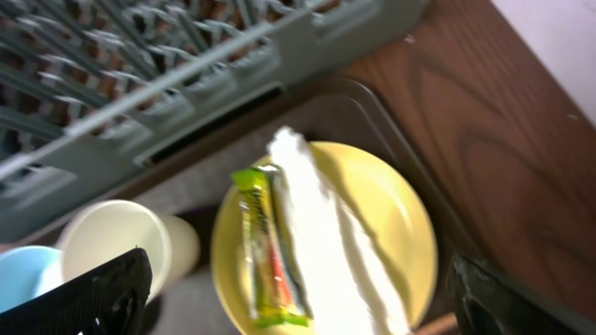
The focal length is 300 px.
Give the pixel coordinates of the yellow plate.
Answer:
[391, 214]

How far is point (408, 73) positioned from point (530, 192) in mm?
158

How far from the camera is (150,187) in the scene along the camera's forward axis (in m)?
0.292

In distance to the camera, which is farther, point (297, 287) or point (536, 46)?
point (536, 46)

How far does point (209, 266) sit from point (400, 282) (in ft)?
0.557

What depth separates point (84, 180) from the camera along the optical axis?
0.833ft

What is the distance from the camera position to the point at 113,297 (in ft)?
0.253

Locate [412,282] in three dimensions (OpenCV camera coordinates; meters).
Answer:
(0.098, 0.098, 0.253)

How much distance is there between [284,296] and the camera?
25.9cm

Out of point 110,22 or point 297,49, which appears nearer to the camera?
point 297,49

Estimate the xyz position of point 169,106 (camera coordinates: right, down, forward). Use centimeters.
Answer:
(-9.7, -4.6, 23.4)

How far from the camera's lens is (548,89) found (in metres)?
0.291

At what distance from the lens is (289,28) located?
0.220 m

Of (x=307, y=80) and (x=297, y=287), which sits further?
(x=307, y=80)

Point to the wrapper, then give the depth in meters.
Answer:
(269,247), 0.257 meters

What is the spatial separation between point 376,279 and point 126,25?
346 mm

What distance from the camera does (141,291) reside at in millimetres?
91

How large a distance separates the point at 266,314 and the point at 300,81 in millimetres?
213

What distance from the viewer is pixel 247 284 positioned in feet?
0.888
